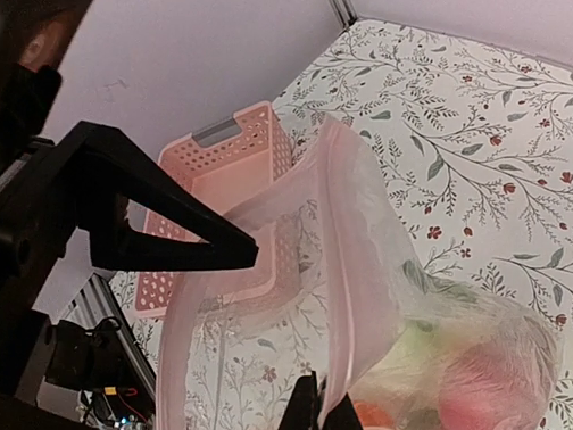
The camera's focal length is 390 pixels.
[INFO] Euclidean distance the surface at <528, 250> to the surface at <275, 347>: 12 in
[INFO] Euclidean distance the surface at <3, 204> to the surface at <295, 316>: 15 in
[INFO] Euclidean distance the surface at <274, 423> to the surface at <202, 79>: 22 in
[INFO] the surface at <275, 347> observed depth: 17 in
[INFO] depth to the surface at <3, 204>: 4 in
